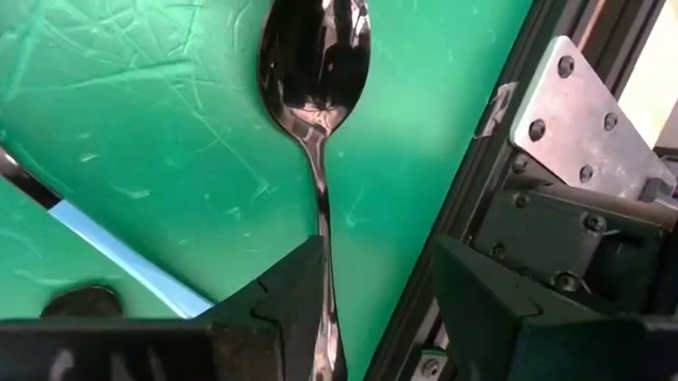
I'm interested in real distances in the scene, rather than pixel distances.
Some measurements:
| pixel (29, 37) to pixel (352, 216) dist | 114 mm |
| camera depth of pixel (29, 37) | 87 mm |
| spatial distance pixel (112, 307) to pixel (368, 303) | 103 mm |
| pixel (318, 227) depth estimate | 139 mm |
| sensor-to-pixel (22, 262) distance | 97 mm |
